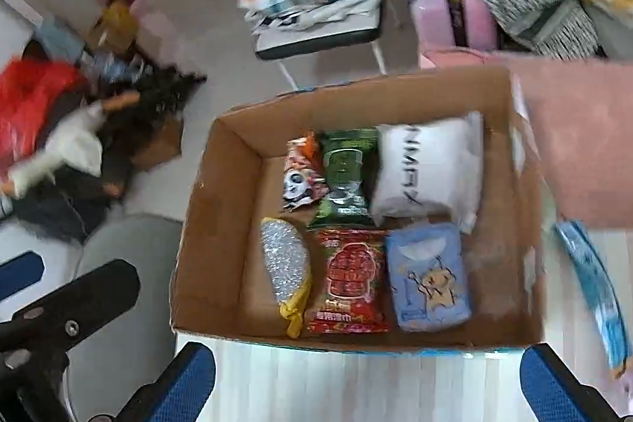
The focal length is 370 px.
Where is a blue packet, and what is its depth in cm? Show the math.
Pixel: (423, 256)
Opposite edges: (420, 225), (435, 329)
Apparent size = √((435 - 420)² + (329 - 225)²) = 105 px
Physical size ≈ 10.0 cm
Distance = focal length × physical size / apparent size = 370 × 10.0 / 105 = 35.2 cm
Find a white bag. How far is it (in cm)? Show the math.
Pixel: (430, 165)
Opposite edges: (380, 163), (481, 173)
Apparent size = √((481 - 380)² + (173 - 163)²) = 101 px
Physical size ≈ 10.1 cm
Distance = focal length × physical size / apparent size = 370 × 10.1 / 101 = 37.0 cm
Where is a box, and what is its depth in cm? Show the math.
Pixel: (222, 294)
Opposite edges: (352, 83), (358, 350)
Apparent size = √((358 - 352)² + (350 - 83)²) = 267 px
Physical size ≈ 27.2 cm
Distance = focal length × physical size / apparent size = 370 × 27.2 / 267 = 37.7 cm
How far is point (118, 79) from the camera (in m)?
1.457
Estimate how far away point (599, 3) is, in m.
0.698
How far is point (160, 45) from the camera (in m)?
2.153
